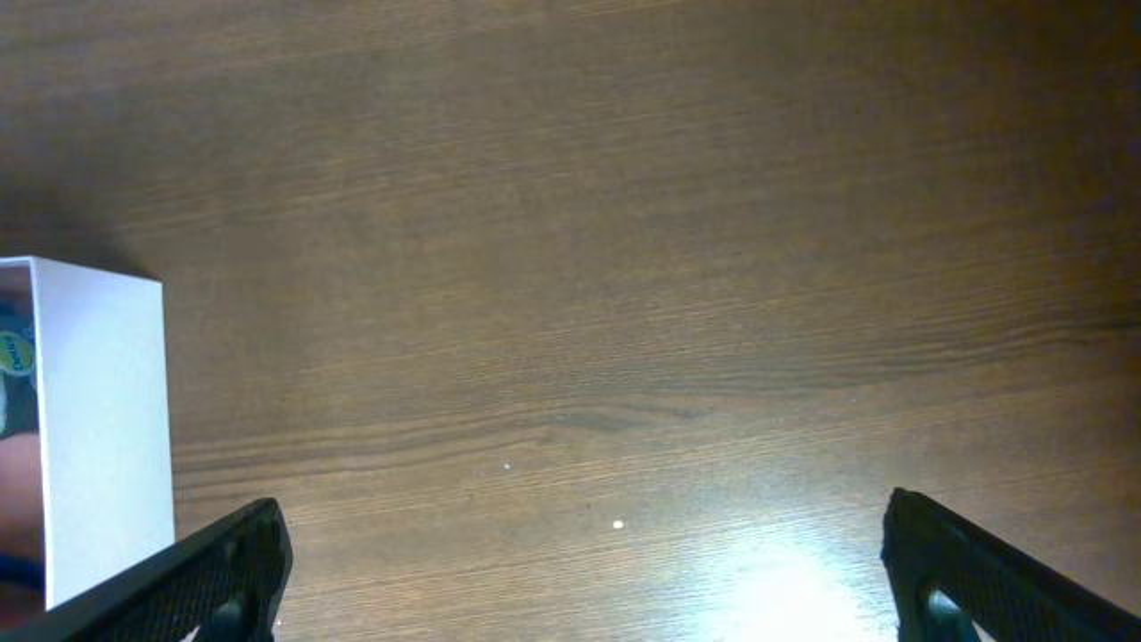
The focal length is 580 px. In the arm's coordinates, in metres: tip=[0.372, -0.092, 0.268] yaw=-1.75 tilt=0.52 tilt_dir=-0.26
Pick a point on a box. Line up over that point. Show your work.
Box: pixel (97, 309)
Where the gripper would land: (548, 413)
Offset right in the picture ≈ -0.245 m
Offset up in the picture ≈ 0.059 m
Picture right, in the arm's axes = (cos(yaw), sin(yaw)) = (cos(-1.75), sin(-1.75)) = (-0.178, -0.984)
Picture up, in the arm's axes = (-sin(yaw), cos(yaw)) = (0.984, -0.178)
Move = offset right × picture right + offset up × picture up = -0.245 × (-0.178, -0.984) + 0.059 × (0.984, -0.178) = (0.102, 0.231) m
Target = tip + move = (0.372, -0.092) + (0.102, 0.231) = (0.474, 0.139) m
Distance to move = √(0.102² + 0.231²) = 0.253 m
Already lined up (within 0.02 m)? 0.253 ≥ 0.02, so no
